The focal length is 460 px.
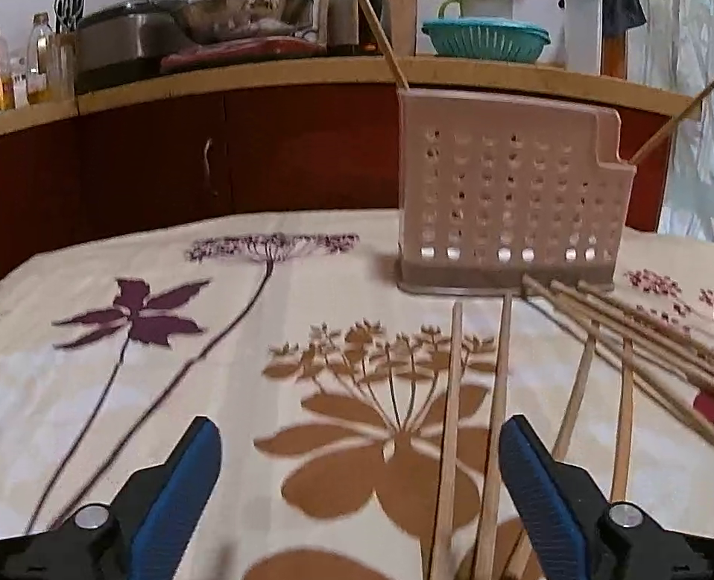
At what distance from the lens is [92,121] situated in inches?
29.90

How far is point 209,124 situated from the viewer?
720 mm

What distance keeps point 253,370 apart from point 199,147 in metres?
0.61

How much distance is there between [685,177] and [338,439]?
5.008 ft

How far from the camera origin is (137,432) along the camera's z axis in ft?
0.66

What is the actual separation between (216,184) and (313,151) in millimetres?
189

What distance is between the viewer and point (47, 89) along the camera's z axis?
2.754 feet

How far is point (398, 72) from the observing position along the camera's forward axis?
31.3 cm

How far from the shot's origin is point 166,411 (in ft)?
0.71

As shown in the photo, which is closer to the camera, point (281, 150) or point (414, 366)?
point (414, 366)

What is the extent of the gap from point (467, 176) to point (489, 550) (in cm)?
22.9

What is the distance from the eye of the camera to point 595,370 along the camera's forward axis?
241 mm

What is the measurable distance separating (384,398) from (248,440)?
0.235ft

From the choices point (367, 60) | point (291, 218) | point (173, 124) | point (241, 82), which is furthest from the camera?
point (173, 124)

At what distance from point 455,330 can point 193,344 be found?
165mm

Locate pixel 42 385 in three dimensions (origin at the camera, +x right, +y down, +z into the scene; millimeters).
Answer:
(-193, 56, 229)

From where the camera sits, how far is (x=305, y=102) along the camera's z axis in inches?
26.45

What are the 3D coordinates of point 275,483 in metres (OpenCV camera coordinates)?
(-0.034, 0.080, 0.176)

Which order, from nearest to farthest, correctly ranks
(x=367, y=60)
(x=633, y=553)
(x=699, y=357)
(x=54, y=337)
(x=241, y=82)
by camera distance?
1. (x=633, y=553)
2. (x=699, y=357)
3. (x=54, y=337)
4. (x=367, y=60)
5. (x=241, y=82)

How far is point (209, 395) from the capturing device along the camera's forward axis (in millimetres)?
229

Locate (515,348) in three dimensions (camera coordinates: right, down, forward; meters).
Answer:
(0.096, 0.035, 0.266)

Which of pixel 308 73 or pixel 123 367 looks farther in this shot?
pixel 308 73

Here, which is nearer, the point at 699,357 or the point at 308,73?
the point at 699,357
